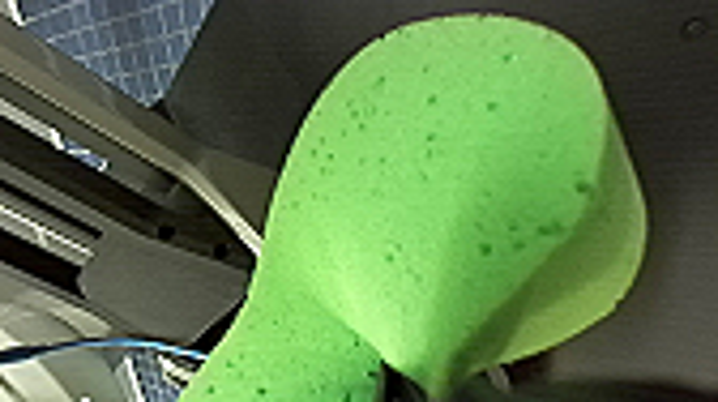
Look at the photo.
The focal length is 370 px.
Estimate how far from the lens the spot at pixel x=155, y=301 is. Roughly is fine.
I'd say 237 mm.
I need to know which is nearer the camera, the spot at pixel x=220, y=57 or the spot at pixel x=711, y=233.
The spot at pixel x=711, y=233 is nearer the lens.
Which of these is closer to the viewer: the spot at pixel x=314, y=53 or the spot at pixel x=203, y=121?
The spot at pixel x=314, y=53 is nearer.
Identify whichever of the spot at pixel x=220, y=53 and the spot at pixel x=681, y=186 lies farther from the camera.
That would be the spot at pixel x=220, y=53.
